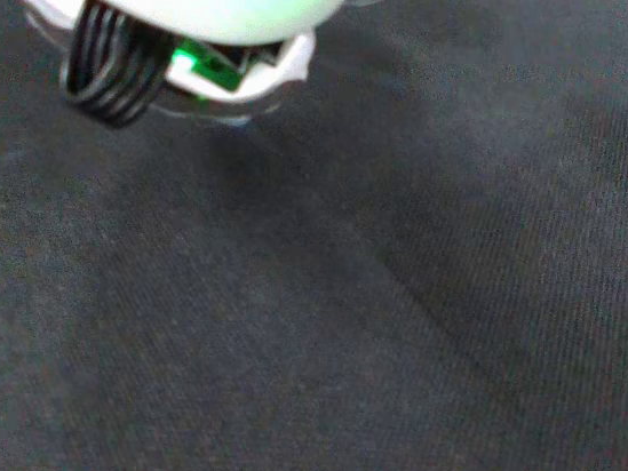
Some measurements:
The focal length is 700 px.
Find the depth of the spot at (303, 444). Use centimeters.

9.0 cm

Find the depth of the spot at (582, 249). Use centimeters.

11.5 cm

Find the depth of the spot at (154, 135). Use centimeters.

13.2 cm

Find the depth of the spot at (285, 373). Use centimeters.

9.7 cm

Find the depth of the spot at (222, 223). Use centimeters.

11.7 cm

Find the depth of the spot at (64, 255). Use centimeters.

11.1 cm

